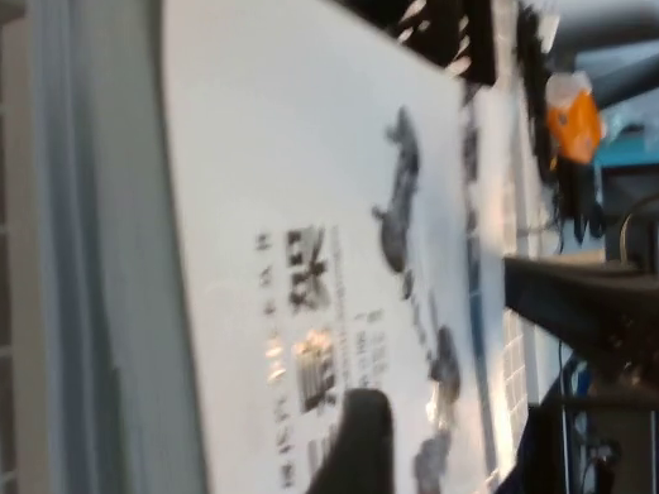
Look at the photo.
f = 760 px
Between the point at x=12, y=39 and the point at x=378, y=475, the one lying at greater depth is the point at x=12, y=39.
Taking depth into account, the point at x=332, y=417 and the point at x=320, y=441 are 9 millimetres apart.
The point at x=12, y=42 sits 240 millimetres from the camera.
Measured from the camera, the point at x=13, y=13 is 253 millimetres away.
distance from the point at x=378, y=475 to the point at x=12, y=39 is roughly 208 millimetres
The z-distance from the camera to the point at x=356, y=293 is 248 millimetres.
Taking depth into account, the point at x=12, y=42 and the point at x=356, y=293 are 135 millimetres apart.
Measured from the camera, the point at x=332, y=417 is 229 millimetres away.
